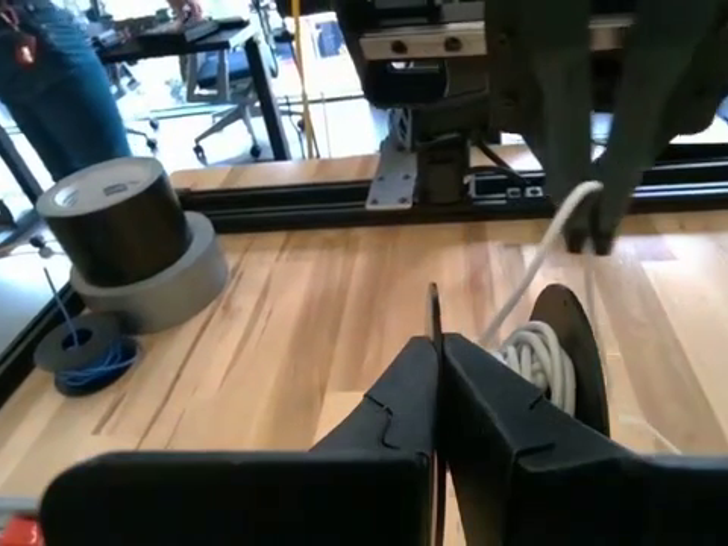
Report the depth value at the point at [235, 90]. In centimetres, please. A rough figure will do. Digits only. 278
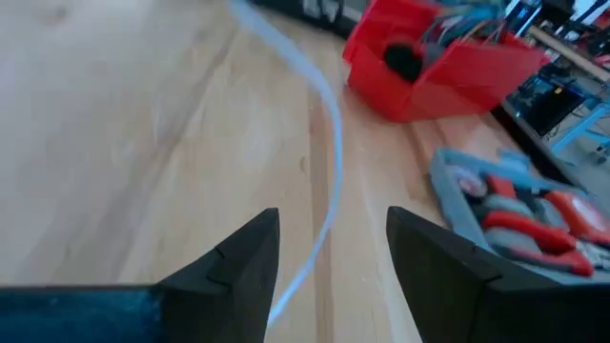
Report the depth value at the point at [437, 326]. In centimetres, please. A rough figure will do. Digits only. 7
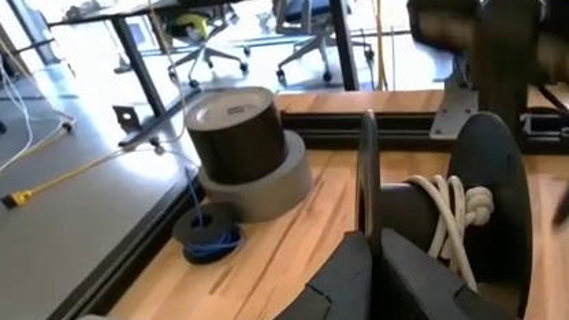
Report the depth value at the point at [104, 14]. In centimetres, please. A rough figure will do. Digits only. 233
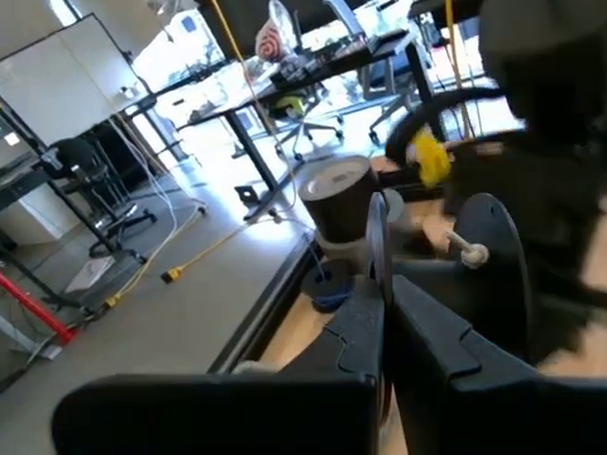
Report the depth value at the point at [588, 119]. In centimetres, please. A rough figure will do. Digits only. 18
